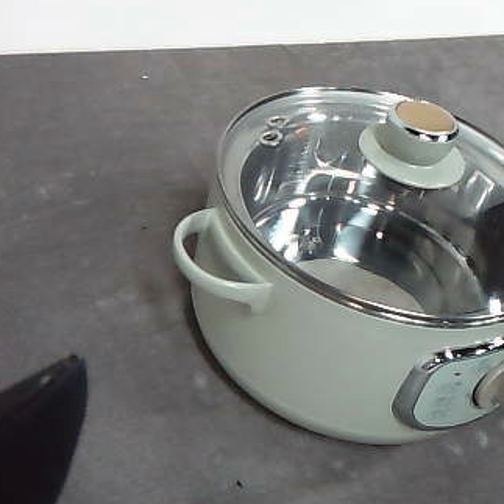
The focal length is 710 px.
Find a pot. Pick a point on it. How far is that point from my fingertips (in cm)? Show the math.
Where the fingertips would meet: pixel (324, 375), depth ~ 13.3 cm
Pot: pixel (331, 358), depth ~ 40.2 cm
Forward = object depth - fingertip depth = 40.2 - 13.3 = 26.9 cm
Right of the fingertips ~ 0.4 cm
Down from the fingertips ~ 4.5 cm
Total distance = sqrt(forward**2 + right**2 + down**2) = sqrt(26.9**2 + 0.4**2 + 4.5**2) = 27.3 cm
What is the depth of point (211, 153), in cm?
68.2
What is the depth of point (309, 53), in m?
0.882
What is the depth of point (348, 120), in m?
0.524
